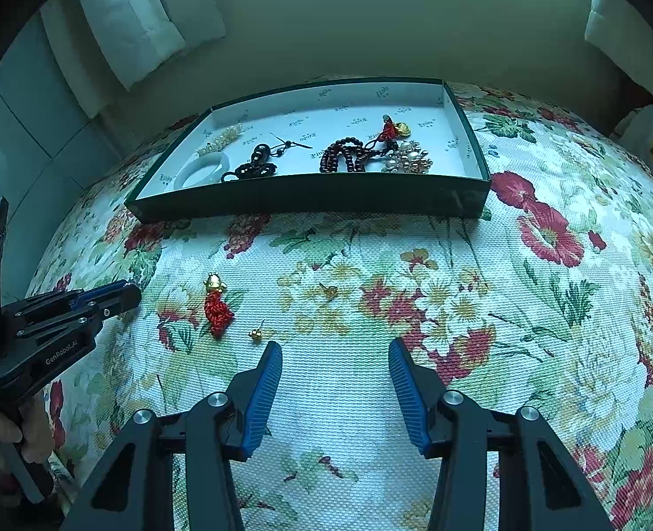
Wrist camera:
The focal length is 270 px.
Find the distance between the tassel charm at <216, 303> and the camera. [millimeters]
Around 158 millimeters
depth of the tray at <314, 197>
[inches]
Around 7.2 inches
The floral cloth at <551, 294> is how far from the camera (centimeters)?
Around 12.3 centimeters
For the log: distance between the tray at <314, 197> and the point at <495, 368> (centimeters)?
Around 15.5 centimeters
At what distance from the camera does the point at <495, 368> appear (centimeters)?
Around 11.1 centimeters
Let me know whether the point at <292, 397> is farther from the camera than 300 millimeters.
No
